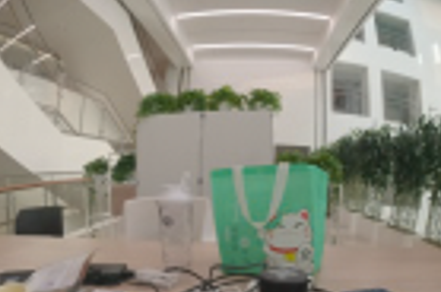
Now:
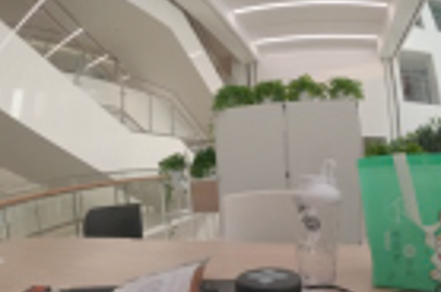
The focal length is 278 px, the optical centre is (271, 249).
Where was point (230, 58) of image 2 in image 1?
[165, 63]
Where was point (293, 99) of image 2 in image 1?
[212, 109]
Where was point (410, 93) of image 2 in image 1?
[341, 104]
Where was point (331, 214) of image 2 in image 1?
[181, 213]
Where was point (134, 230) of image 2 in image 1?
[56, 229]
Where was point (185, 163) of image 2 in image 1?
[108, 167]
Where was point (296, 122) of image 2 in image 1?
[213, 130]
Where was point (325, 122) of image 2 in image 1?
[239, 131]
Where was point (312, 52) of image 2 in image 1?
[245, 60]
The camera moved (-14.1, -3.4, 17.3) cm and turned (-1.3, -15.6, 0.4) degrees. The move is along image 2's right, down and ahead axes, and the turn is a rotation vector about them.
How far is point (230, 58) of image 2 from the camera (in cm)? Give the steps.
In image 1: (165, 63)
Lens distortion: too large to triangulate
Estimated depth: about 692.9 cm
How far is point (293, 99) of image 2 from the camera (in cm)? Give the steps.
In image 1: (212, 109)
Lens distortion: too large to triangulate
Estimated depth: about 274.3 cm
